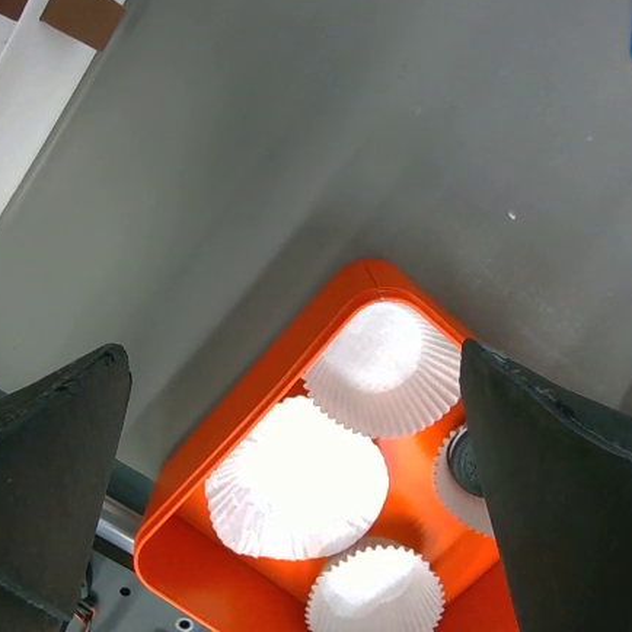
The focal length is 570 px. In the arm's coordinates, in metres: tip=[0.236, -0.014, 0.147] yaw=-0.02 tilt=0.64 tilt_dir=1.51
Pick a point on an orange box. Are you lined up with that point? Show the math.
Orange box: at (238, 594)
Spot straight below the gripper: (285, 259)
Gap right in the picture ≈ -0.027 m
Gap up in the picture ≈ -0.178 m
Picture right, in the arm's axes = (cos(yaw), sin(yaw)) = (cos(-0.02), sin(-0.02)) = (1.000, -0.020)
Picture up, in the arm's axes = (-sin(yaw), cos(yaw)) = (0.020, 1.000)
Move = gap right × picture right + gap up × picture up = -0.027 × (1.000, -0.020) + (-0.178) × (0.020, 1.000) = (-0.031, -0.177) m
Target = tip + move = (0.236, -0.014) + (-0.031, -0.177) = (0.205, -0.191) m
Length of the move = √((-0.031)² + (-0.177)²) = 0.180 m
Lined up (within 0.02 m)? 0.180 ≥ 0.02, so no
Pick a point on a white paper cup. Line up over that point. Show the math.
White paper cup: at (299, 492)
Spot straight below the gripper: (285, 259)
Gap right in the picture ≈ 0.007 m
Gap up in the picture ≈ -0.127 m
Picture right, in the arm's axes = (cos(yaw), sin(yaw)) = (cos(-0.02), sin(-0.02)) = (1.000, -0.020)
Picture up, in the arm's axes = (-sin(yaw), cos(yaw)) = (0.020, 1.000)
Move = gap right × picture right + gap up × picture up = 0.007 × (1.000, -0.020) + (-0.127) × (0.020, 1.000) = (0.004, -0.127) m
Target = tip + move = (0.236, -0.014) + (0.004, -0.127) = (0.240, -0.141) m
Length of the move = √(0.004² + (-0.127)²) = 0.127 m
Already lined up (within 0.02 m)? 0.127 ≥ 0.02, so no
